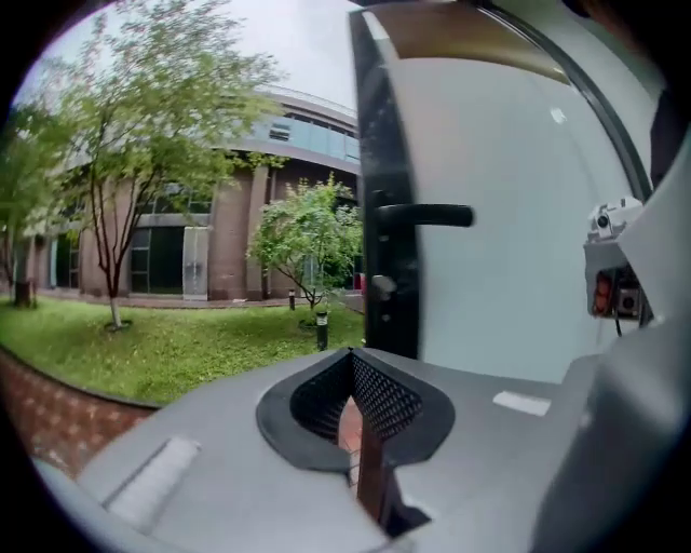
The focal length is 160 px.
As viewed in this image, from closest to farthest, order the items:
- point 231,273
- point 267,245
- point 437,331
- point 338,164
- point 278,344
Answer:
point 437,331 < point 278,344 < point 267,245 < point 231,273 < point 338,164

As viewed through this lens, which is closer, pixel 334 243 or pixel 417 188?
pixel 417 188

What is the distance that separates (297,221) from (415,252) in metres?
2.61

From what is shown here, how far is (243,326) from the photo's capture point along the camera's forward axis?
267.9 centimetres

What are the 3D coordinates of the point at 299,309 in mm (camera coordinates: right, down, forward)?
(-1295, 988, 4303)

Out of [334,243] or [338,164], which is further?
[338,164]

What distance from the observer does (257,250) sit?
9.028 ft

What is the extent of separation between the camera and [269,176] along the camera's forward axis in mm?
5515

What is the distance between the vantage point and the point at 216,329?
2327mm

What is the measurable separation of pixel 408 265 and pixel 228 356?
227.4cm

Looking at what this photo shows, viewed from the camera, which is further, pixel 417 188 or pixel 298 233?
pixel 298 233

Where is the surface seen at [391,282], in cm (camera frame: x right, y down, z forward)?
(10.1, 2.1, 36.4)

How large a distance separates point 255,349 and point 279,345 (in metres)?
0.34

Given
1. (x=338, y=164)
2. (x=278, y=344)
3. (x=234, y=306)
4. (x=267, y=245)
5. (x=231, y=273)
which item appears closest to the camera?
(x=278, y=344)

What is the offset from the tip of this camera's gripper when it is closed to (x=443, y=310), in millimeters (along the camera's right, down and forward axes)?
(215, 33, 232)

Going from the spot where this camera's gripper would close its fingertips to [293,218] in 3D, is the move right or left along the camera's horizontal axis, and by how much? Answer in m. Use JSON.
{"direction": "left", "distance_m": 0.966}

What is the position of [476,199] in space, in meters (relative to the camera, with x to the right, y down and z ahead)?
(0.293, -0.168, 0.292)

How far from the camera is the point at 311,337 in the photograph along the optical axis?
97.39 inches

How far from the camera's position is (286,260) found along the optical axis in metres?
2.84

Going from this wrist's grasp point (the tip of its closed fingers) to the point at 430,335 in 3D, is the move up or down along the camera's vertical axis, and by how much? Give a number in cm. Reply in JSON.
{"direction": "down", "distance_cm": 9.7}

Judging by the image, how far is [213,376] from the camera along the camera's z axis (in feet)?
3.93

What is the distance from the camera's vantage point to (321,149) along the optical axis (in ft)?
20.33

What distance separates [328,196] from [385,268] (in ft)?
9.82

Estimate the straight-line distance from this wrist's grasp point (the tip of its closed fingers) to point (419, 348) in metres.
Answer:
0.34

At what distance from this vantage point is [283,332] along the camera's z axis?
8.540 feet

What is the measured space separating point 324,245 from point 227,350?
222.2 centimetres

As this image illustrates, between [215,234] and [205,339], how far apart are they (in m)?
4.42
